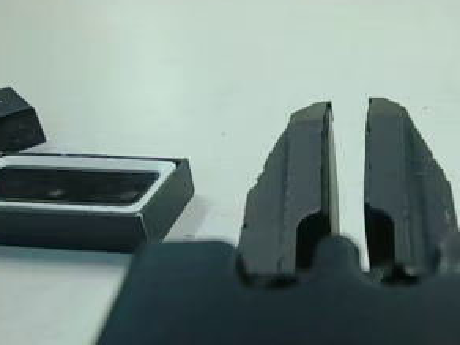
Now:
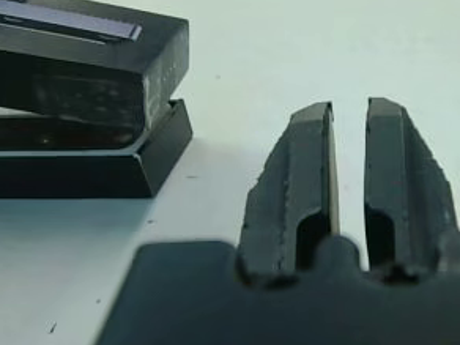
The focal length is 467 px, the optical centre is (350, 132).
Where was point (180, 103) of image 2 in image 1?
[184, 162]
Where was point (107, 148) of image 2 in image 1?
[113, 205]
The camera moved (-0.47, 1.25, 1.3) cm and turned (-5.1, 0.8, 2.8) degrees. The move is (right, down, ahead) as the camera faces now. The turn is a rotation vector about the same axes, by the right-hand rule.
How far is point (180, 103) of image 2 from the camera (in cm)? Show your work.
Same point in image 1: (184, 162)
Lens distortion: small
Corrected for the turn = (184, 162) rotated by (5.1, -0.8, -2.8) degrees = (178, 129)
Parallax in y = 129 - 103 = 26 px
Pixels from centre = 129 - 132 = -3 px
Depth = (focal length · move down - pixels from centre · move ahead) / parallax = (467 · 1.25 - (-3) · 1.3) / 26 = (583.75 - (-3.9)) / 26 = 587.65 / 26 = 22.6 cm
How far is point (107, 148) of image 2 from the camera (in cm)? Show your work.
Same point in image 1: (113, 205)
Lens distortion: small
Corrected for the turn = (113, 205) rotated by (5.1, -0.8, -2.8) degrees = (110, 175)
Parallax in y = 175 - 148 = 27 px
Pixels from centre = 175 - 132 = 43 px
Depth = (focal length · move down - pixels from centre · move ahead) / parallax = (467 · 1.25 - 43 · 1.3) / 27 = (583.75 - 55.9) / 27 = 527.85 / 27 = 19.6 cm
